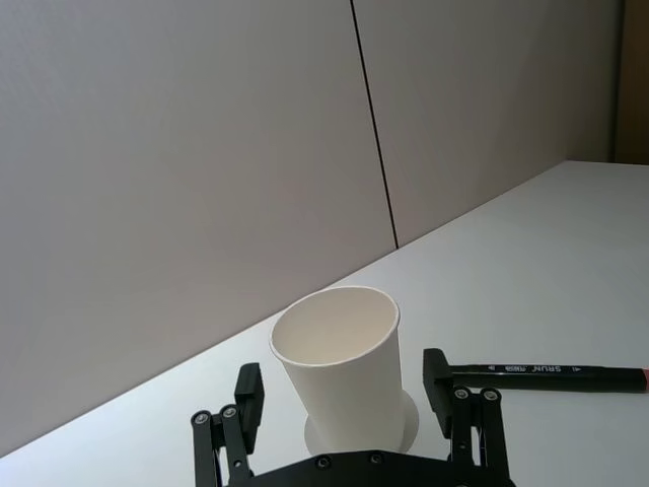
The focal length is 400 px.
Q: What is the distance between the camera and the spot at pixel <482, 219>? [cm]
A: 62.4 cm.
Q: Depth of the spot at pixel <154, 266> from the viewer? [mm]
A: Around 410 mm.
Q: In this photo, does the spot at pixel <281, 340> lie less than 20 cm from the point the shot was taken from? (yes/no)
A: No
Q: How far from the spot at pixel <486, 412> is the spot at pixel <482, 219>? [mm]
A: About 520 mm, straight-line.
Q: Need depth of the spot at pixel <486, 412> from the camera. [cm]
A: The camera is 14.6 cm from the spot at pixel <486, 412>.
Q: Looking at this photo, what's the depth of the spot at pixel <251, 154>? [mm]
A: About 445 mm.
